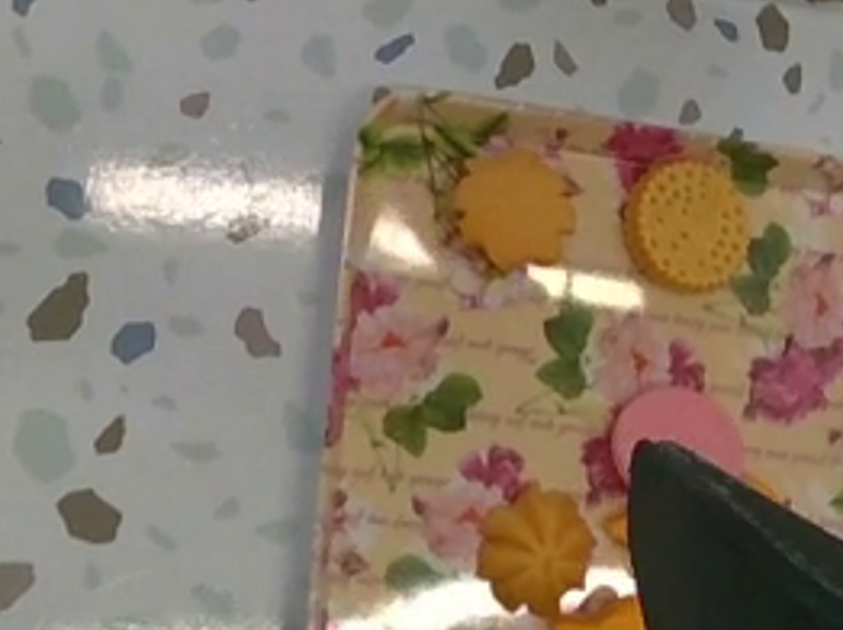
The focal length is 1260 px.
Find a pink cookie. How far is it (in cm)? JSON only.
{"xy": [706, 422], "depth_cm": 44.0}
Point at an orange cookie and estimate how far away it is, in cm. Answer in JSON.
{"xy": [683, 213], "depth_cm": 45.0}
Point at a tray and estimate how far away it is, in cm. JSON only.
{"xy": [542, 348], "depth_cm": 44.1}
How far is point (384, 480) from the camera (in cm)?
42.3
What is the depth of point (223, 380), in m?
0.415
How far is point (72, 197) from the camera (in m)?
0.408
